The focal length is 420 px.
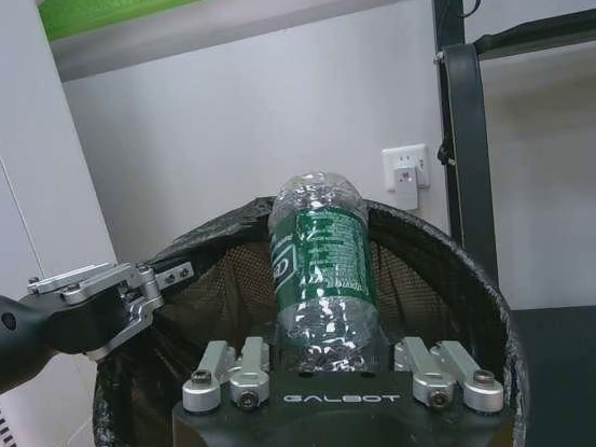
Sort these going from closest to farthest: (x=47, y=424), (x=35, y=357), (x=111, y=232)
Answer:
(x=35, y=357), (x=47, y=424), (x=111, y=232)

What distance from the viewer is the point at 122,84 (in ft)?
3.106

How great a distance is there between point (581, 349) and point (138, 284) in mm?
736

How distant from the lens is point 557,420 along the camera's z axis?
1.822 feet

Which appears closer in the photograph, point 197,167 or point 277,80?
point 277,80

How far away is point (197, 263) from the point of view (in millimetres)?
288

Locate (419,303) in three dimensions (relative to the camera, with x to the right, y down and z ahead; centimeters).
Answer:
(8.3, 5.4, 28.4)

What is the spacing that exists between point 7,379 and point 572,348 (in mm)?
786

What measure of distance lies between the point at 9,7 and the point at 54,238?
34.1 cm

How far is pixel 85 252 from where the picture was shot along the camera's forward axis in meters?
0.711

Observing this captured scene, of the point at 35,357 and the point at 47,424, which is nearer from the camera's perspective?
the point at 35,357

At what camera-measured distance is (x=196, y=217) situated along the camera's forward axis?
100.2 centimetres

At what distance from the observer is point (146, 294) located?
0.244 m

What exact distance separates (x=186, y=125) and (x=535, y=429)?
84.4 centimetres

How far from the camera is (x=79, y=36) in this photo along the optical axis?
3.070ft

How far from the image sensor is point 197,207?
0.994 meters

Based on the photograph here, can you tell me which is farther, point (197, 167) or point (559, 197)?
point (197, 167)

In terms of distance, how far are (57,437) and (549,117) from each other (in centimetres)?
96.4

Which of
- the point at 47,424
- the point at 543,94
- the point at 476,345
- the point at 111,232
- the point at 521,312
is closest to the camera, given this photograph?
the point at 476,345

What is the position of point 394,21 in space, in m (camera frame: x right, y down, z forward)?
(0.177, -0.370, 0.777)

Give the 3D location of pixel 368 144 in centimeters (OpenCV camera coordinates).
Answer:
(14.1, -15.8, 85.5)

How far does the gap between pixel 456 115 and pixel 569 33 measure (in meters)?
0.146

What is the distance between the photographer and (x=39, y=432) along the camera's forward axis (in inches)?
23.07
